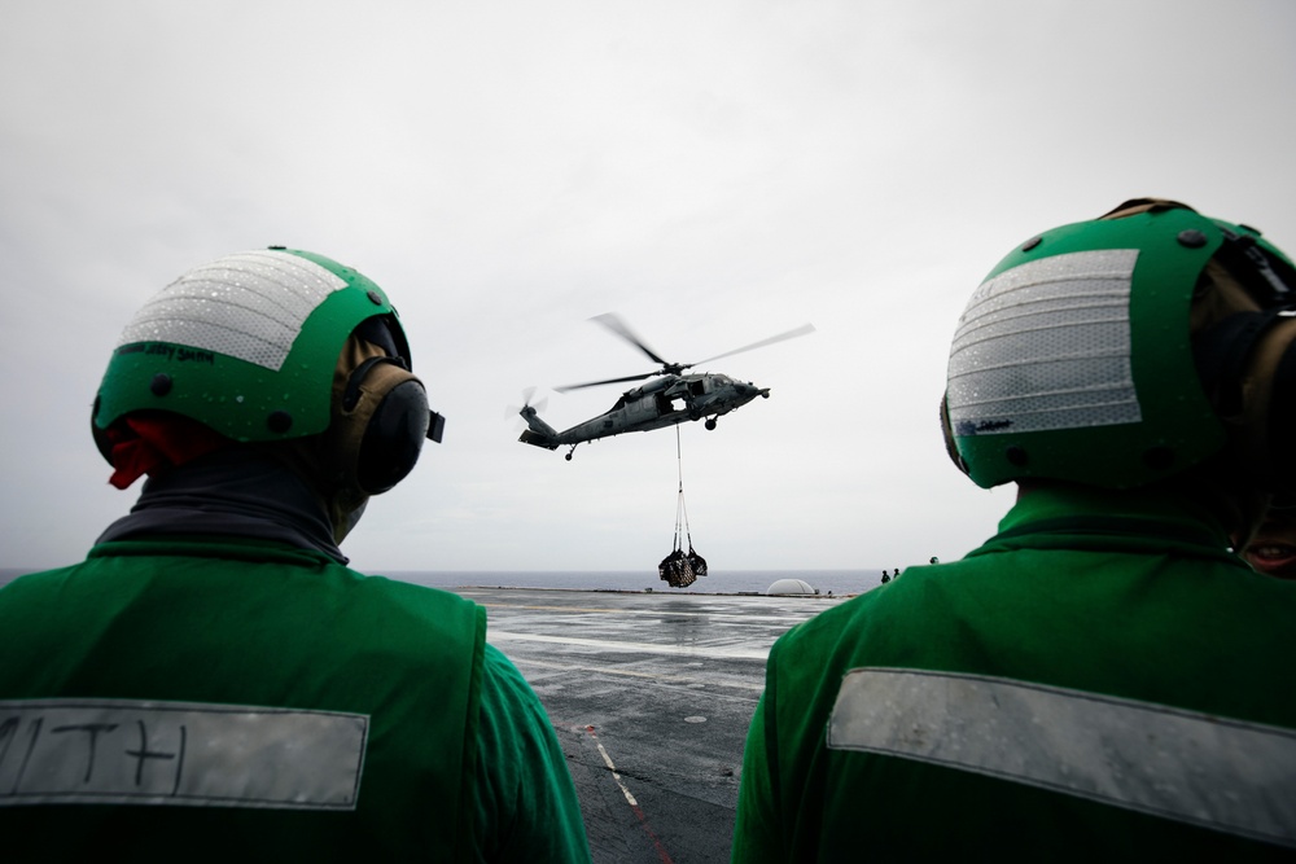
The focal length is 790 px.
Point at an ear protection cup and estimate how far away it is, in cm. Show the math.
Pixel: (380, 425)
Edge pixels: (363, 491), (397, 358)
Size in the image = √((397 - 363)² + (491 - 358)²) = 137 px
True size ≈ 11.6 cm
Distance from the camera = focal length × true size / size in the image = 790 × 11.6 / 137 = 66.9 cm
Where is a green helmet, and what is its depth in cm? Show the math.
Pixel: (244, 345)
Edge pixels: (99, 391), (386, 301)
Size in the image = √((386 - 99)² + (391 - 301)²) = 301 px
True size ≈ 23.8 cm
Distance from the camera = focal length × true size / size in the image = 790 × 23.8 / 301 = 62.5 cm
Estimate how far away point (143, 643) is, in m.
0.493
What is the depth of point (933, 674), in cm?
52.6
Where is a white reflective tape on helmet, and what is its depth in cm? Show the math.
Pixel: (236, 307)
Edge pixels: (122, 333), (345, 284)
Size in the image = √((345 - 122)² + (333 - 284)²) = 228 px
True size ≈ 18.4 cm
Distance from the camera = focal length × true size / size in the image = 790 × 18.4 / 228 = 63.8 cm
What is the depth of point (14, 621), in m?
0.496
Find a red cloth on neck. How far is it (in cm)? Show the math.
Pixel: (157, 444)
Edge pixels: (110, 456), (219, 433)
Size in the image = √((219 - 110)² + (456 - 433)²) = 111 px
True size ≈ 8.6 cm
Distance from the camera = focal length × true size / size in the image = 790 × 8.6 / 111 = 61.2 cm
